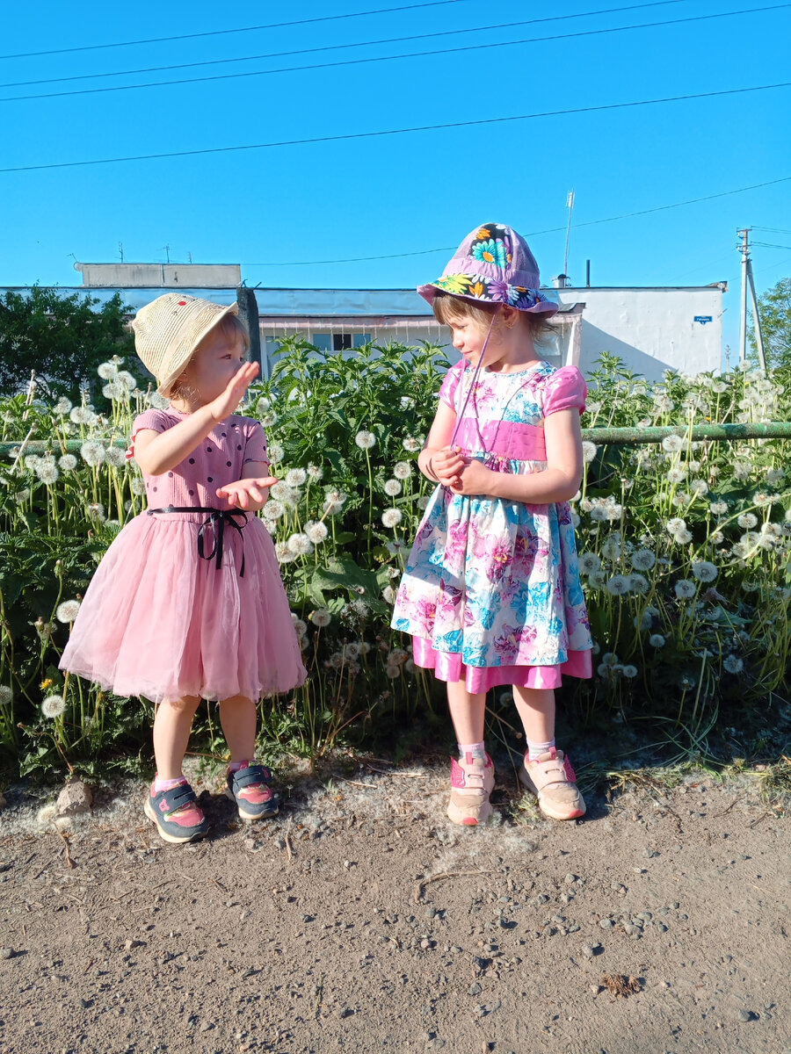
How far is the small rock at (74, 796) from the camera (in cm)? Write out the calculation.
Edge pixels: (56, 800), (92, 800)
Physical size ~ 10.3 cm
Size in the image = 92 - 56 = 36 px
Focal length ~ 790 px
Depth = focal length * physical size / size in the image = 790 * 10.3 / 36 = 226.0 cm
